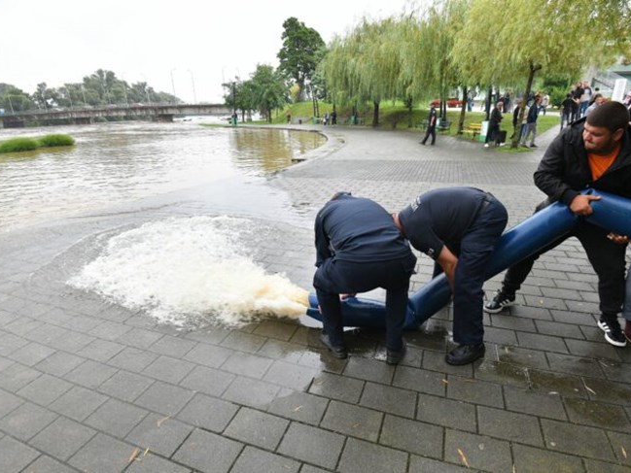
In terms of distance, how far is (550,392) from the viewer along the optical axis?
244 cm

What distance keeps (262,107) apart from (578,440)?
171 ft

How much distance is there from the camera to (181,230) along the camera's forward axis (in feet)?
19.6

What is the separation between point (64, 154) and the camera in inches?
889

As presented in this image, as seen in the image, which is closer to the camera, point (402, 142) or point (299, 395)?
point (299, 395)

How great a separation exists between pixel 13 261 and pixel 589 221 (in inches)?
254

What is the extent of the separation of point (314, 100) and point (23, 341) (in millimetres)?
44362

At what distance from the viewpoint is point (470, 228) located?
253 cm

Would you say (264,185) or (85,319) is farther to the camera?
(264,185)

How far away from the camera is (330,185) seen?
9.48 meters

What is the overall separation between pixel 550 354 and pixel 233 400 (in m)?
2.34

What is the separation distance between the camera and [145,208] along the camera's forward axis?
784 cm

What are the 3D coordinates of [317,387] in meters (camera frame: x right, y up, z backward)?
(0.02, -1.03, -2.61)

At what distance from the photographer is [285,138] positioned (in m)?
27.4

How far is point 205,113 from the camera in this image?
251 feet

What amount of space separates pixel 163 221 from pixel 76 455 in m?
4.80

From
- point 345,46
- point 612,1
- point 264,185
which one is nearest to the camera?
point 612,1

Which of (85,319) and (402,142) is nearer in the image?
(85,319)

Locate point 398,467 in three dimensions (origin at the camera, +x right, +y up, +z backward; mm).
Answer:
(438, -1222, -1995)

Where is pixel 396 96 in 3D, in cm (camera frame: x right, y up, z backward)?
(524, 907, -2447)

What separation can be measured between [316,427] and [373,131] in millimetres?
26960

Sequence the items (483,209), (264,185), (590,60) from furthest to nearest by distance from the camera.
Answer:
(590,60), (264,185), (483,209)

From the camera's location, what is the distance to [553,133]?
19385mm
